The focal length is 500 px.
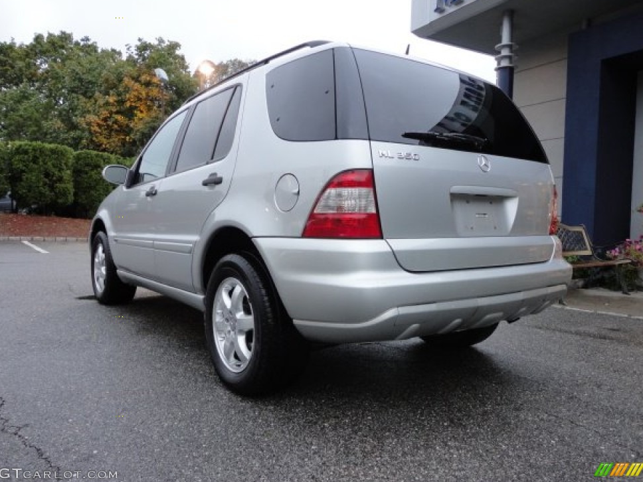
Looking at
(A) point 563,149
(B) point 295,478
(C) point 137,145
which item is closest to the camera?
(B) point 295,478

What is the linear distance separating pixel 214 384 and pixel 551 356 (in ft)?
7.67

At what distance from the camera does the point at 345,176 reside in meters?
2.16

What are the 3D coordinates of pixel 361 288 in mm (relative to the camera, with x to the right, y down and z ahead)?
(165, 195, 2049)

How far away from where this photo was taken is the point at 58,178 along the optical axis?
52.3 ft

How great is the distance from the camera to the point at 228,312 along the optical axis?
275 centimetres

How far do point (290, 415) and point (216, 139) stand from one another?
1.71m

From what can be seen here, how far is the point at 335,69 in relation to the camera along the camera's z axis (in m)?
2.37

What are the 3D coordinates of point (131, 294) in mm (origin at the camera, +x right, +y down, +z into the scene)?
(-1934, 545, 5101)

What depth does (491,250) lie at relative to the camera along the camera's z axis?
2473 mm

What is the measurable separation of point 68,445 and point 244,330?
3.05 feet

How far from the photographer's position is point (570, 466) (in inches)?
76.9

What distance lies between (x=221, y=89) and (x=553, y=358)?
290cm

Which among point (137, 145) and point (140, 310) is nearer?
point (140, 310)

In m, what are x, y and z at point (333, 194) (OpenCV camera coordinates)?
(0.05, -0.20, 2.17)

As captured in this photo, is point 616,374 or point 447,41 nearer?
point 616,374

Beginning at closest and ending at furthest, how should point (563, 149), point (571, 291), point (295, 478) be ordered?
point (295, 478) < point (571, 291) < point (563, 149)

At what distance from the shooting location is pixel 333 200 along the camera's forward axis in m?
2.17

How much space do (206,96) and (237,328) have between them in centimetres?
175

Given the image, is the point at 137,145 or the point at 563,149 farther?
the point at 137,145

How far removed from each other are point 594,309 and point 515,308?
366 cm

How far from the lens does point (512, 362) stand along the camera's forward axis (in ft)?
10.9

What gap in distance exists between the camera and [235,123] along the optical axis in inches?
115
